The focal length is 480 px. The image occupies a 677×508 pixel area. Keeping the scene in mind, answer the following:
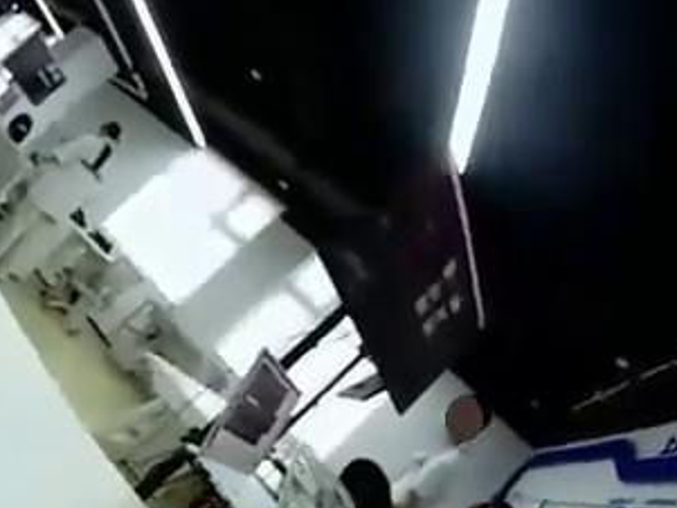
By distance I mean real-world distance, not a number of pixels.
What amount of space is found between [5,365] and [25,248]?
3.333 meters

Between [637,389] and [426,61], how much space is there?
254.8 cm

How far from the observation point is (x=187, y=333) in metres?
4.708

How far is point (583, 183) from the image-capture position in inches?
90.64

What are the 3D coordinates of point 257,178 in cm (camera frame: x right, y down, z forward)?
(-94.8, -91.0, 559.3)

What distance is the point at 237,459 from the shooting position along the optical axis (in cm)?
94.0

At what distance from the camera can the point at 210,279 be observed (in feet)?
16.495

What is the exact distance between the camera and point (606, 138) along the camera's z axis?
2.008 m

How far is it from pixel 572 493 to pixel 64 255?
4898 mm

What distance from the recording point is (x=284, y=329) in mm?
4919

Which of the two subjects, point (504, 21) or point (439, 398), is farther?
point (439, 398)

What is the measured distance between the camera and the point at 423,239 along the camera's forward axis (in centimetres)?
94.7

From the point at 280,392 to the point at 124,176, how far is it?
17.021 feet

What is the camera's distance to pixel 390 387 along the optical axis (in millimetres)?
1083

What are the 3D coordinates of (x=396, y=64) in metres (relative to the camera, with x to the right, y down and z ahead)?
(0.384, -1.201, 2.828)

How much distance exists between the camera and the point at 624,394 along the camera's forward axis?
2.911 m

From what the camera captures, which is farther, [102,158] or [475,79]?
[102,158]

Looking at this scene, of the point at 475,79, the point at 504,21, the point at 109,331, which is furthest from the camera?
the point at 109,331

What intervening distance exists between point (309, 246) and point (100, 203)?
8.407ft

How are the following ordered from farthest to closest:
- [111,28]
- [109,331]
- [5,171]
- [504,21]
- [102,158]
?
[111,28]
[109,331]
[102,158]
[5,171]
[504,21]

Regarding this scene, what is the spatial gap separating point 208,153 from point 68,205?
2.763m

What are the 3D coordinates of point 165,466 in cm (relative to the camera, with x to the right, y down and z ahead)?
(-36.7, 45.0, 89.7)

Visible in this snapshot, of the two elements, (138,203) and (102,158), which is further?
(138,203)
